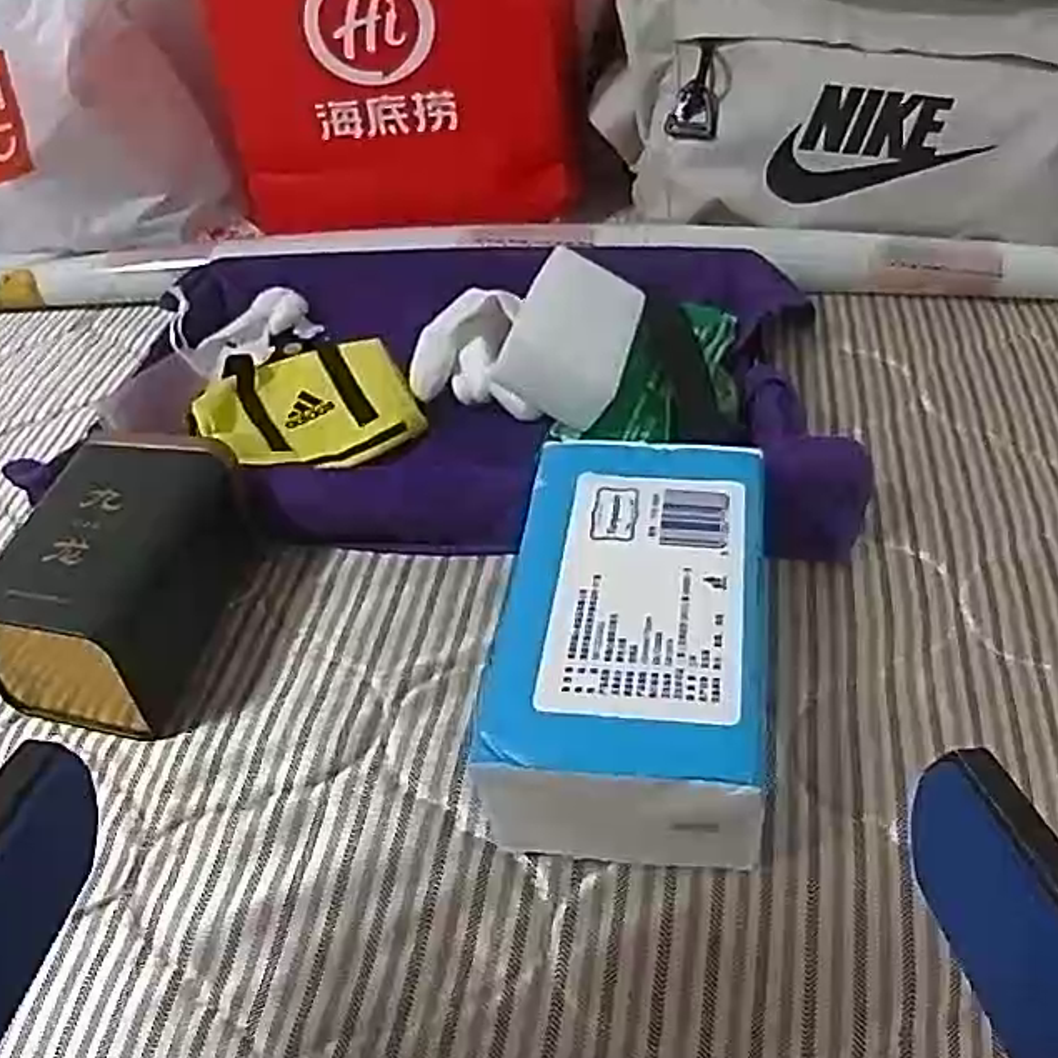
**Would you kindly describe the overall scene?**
Several objects, including boxes and a small yellow bag, are arranged on and around a purple cloth laid over a striped quilted surface. Larger bags stand in a row behind them. The two blue tips of a gripper are visible at the lower left and right edges.

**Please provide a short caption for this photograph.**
Assorted items on a striped quilted cloth

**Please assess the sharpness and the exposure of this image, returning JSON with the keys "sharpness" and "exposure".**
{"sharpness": "somewhat soft", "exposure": "adequate"}

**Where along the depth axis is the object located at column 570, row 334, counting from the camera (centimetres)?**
45.3

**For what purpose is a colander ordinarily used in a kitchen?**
A colander is ordinarily used to drain liquid from foods such as pasta or washed vegetables.

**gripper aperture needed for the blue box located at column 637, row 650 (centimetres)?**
9.2

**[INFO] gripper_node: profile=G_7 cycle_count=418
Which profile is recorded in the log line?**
The recorded profile is G_7.

